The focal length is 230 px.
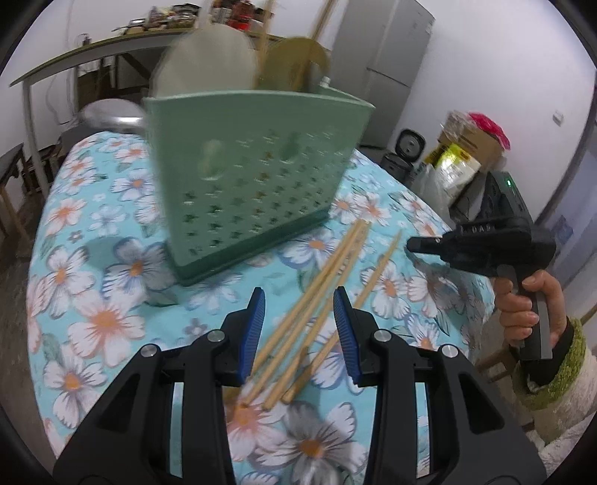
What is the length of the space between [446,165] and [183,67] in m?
1.735

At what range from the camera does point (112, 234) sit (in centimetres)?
16.7

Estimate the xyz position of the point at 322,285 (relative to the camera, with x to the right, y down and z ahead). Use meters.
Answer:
(0.019, 0.041, 0.194)

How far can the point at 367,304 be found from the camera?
191mm

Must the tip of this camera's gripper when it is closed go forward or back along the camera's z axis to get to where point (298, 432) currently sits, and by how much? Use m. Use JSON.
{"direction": "back", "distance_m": 0.026}

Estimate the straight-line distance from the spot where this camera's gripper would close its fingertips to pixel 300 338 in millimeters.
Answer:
46

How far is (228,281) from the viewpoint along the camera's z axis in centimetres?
17.5

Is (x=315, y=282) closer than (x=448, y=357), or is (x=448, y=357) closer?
(x=448, y=357)

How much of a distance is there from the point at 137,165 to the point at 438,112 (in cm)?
230.5

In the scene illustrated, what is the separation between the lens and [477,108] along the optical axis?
1.273 m

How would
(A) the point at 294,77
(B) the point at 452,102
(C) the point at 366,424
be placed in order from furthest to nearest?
1. (B) the point at 452,102
2. (A) the point at 294,77
3. (C) the point at 366,424

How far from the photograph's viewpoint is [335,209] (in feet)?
0.929

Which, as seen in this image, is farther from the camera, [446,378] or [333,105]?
[333,105]

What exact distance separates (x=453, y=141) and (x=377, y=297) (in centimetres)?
175.3

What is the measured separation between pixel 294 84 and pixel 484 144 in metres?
1.748

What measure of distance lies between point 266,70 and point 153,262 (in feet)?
0.601

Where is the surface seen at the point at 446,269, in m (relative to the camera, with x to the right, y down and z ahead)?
(0.194, 0.043, 0.257)

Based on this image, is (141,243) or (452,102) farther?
(452,102)

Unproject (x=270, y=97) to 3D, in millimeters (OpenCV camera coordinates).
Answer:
(-17, -79, 112)

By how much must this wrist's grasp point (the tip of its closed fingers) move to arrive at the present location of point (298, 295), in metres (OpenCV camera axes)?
(-0.001, 0.012, 0.052)

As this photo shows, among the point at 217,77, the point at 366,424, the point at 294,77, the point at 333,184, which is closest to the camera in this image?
the point at 217,77

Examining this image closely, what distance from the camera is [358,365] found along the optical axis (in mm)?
68

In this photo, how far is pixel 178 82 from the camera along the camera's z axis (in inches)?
2.96

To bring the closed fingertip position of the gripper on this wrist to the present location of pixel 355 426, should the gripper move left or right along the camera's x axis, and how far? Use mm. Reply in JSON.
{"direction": "right", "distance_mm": 38}

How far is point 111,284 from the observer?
0.445ft

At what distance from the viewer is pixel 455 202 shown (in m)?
1.692

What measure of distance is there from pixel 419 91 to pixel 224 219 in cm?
244.1
